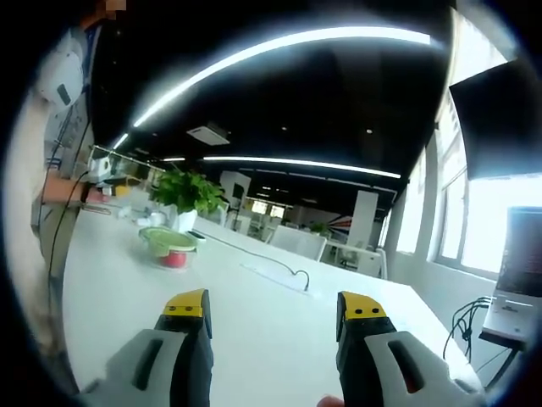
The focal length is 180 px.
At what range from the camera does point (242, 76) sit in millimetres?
2011

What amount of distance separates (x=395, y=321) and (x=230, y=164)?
18.029ft

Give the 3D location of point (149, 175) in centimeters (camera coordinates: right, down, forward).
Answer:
(-412.1, -107.5, 447.6)

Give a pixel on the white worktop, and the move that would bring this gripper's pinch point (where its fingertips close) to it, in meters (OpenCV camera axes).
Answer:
[253,314], offset (-0.065, 0.155, 0.187)

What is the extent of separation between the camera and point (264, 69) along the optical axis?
1.83m

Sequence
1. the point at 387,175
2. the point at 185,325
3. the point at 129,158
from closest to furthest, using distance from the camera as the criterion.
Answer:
the point at 185,325 < the point at 387,175 < the point at 129,158

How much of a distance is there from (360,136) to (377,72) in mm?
1365

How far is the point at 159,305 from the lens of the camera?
22.2cm

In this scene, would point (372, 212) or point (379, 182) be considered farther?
point (372, 212)

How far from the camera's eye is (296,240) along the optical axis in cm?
139.7

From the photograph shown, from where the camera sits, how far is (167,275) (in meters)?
0.34

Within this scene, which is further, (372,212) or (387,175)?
(372,212)

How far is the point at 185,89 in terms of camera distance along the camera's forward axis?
224.7 cm

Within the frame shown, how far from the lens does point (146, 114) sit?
10.238 ft

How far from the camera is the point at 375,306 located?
0.249ft

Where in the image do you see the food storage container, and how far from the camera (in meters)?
(169, 246), 0.338 meters

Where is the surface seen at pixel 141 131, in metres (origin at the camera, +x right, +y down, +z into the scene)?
(-4.504, -2.498, 4.081)

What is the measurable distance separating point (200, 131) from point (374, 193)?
4.95 metres

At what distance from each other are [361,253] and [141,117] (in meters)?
6.16

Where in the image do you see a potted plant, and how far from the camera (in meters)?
[188,200], 0.736 meters
